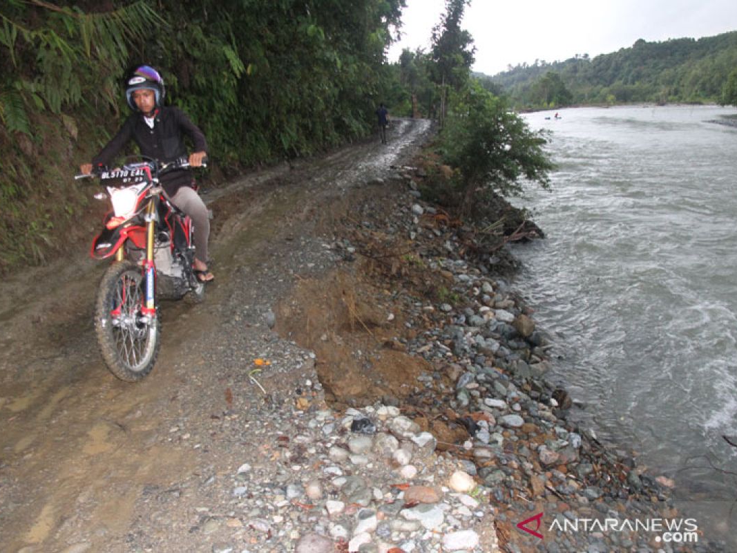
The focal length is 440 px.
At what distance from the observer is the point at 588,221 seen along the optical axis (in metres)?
13.6

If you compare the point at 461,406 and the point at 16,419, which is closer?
the point at 16,419

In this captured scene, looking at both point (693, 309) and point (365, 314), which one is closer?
point (365, 314)

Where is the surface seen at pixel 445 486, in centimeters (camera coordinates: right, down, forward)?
(55, 149, 311)

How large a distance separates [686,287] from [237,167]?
10.9 meters

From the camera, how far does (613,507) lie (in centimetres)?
371

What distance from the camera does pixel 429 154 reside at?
1832cm

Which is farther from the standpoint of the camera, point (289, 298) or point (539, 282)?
point (539, 282)

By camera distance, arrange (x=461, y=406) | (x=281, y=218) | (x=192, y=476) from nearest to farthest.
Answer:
(x=192, y=476), (x=461, y=406), (x=281, y=218)

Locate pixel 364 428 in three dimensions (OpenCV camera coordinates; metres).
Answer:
(-0.03, 1.23, 3.59)

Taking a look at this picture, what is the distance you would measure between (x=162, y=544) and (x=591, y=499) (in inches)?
131

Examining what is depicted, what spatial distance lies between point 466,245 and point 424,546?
27.7 ft

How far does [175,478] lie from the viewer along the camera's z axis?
299 centimetres

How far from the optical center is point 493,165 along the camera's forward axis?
36.8 ft

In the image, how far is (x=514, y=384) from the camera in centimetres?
562

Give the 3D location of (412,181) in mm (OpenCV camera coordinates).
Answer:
(1330, -2887, 13343)

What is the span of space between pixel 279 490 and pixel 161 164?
298cm

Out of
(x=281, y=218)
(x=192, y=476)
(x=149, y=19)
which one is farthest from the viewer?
(x=281, y=218)

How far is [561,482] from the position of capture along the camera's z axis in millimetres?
3825

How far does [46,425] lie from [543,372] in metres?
5.75

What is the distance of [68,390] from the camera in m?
3.84

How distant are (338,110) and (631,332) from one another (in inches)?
659

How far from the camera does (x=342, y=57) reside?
13300 mm
